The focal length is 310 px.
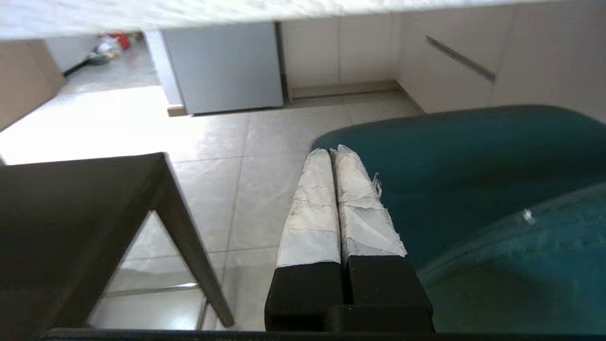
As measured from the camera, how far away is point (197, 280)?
2.244ft

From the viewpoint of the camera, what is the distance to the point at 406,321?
0.202ft

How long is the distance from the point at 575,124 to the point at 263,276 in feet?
2.821

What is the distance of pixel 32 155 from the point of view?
1692 millimetres

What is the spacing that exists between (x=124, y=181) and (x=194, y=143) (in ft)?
4.398

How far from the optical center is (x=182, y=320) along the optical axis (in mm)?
870

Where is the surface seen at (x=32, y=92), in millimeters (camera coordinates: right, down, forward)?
(-2035, -600, 2228)

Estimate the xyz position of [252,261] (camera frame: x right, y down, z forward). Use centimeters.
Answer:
(-18.6, 29.8, 104.0)

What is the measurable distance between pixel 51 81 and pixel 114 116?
89.3 centimetres

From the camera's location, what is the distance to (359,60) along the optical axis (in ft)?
6.333

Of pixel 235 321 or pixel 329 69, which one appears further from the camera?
pixel 329 69

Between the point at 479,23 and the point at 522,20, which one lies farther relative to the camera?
the point at 479,23

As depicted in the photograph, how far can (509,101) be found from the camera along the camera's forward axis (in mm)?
974

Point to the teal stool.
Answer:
(473, 189)

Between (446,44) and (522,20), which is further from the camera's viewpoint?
(446,44)

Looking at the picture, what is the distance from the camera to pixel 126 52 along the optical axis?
11.436 ft

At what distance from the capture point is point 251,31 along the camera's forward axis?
1689mm

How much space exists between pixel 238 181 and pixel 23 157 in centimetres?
127.7
